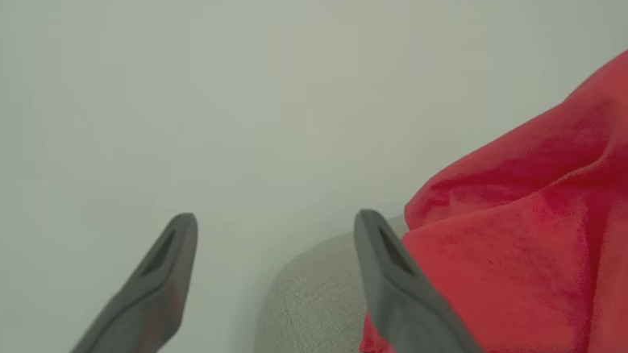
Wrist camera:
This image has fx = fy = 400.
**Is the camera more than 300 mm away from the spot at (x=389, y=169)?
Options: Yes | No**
Yes

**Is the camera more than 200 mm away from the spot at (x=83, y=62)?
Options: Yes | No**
Yes

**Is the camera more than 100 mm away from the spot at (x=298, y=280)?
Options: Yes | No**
Yes

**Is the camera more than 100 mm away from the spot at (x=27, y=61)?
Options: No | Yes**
Yes

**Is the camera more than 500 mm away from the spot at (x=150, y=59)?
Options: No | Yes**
No

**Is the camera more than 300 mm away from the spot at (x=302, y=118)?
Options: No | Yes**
Yes

